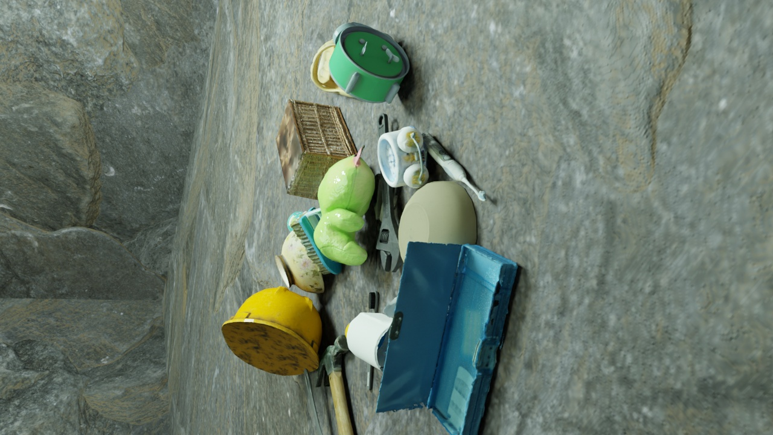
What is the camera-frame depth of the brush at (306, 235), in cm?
104.9
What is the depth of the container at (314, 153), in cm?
110.6
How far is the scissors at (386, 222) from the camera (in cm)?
94.6
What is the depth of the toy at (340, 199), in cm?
95.0
